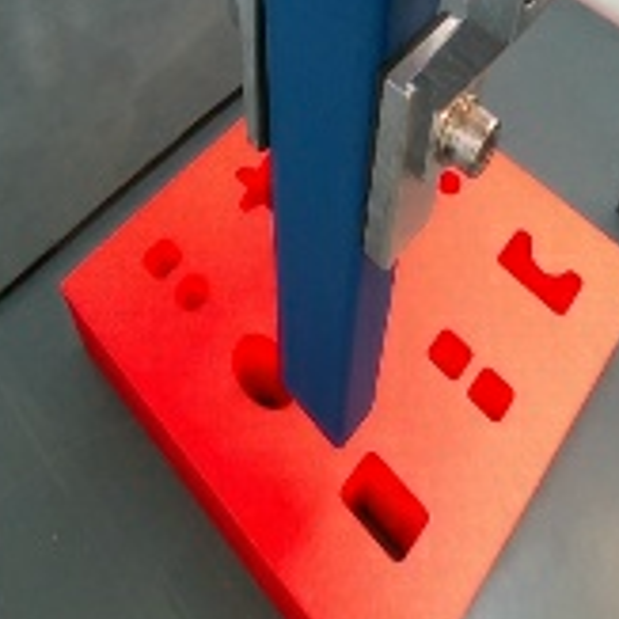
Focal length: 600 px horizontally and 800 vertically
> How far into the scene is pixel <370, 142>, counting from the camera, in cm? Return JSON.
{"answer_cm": 12.4}
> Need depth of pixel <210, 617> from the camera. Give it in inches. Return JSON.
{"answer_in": 11.4}
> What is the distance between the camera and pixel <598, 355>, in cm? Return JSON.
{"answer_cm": 30.2}
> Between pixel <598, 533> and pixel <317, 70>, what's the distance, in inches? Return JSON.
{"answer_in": 10.7}
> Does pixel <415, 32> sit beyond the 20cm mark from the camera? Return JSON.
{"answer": false}
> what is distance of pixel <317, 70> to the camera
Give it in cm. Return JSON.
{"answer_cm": 12.2}
